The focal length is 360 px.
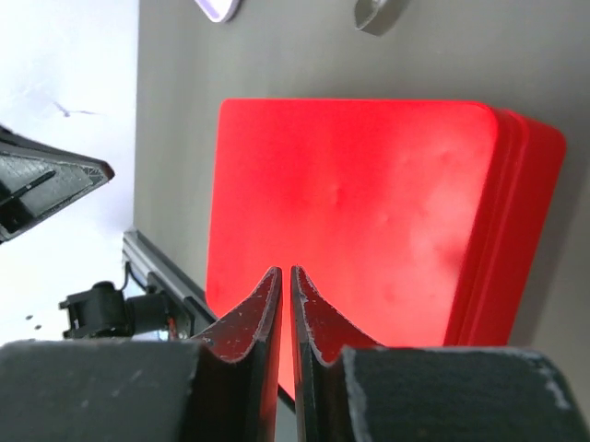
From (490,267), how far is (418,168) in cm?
5.5

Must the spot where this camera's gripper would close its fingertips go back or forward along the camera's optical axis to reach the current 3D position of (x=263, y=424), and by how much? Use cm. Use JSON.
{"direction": "back", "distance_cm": 7.5}

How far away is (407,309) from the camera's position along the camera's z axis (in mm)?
177

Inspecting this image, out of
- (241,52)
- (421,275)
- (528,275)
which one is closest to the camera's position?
(421,275)

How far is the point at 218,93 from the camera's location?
0.46m

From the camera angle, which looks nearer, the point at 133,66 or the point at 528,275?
the point at 528,275

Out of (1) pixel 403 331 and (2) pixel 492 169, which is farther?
(1) pixel 403 331

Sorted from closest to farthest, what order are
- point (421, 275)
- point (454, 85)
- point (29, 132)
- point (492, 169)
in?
1. point (492, 169)
2. point (421, 275)
3. point (454, 85)
4. point (29, 132)

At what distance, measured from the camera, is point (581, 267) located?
17.8 centimetres

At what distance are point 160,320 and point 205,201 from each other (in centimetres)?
22.5

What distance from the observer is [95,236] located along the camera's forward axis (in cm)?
81.4

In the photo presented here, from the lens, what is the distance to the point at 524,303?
0.20 metres

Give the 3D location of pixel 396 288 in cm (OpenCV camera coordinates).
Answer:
(5.1, 3.3, 18.2)

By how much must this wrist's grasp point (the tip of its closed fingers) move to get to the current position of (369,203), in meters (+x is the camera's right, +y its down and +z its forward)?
(0.044, -0.031, 0.045)

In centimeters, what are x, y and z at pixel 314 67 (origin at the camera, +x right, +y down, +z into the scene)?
(1.8, -13.8, 31.8)

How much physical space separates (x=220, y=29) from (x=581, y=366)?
471mm

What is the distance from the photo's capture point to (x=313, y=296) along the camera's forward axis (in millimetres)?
106

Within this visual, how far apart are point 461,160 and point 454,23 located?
0.394 ft

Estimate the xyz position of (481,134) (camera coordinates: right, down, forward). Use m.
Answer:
(0.076, -0.036, 0.146)

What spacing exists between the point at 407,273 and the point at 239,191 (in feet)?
0.54

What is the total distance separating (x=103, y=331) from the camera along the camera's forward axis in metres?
0.51

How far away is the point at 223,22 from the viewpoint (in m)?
0.43

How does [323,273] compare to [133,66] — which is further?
[133,66]

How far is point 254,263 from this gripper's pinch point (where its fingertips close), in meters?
0.14

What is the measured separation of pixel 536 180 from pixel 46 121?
82.2 cm

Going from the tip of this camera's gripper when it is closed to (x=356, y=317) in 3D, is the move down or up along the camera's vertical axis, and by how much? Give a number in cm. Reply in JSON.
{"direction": "down", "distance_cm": 3.2}

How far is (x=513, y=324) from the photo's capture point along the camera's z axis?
204mm
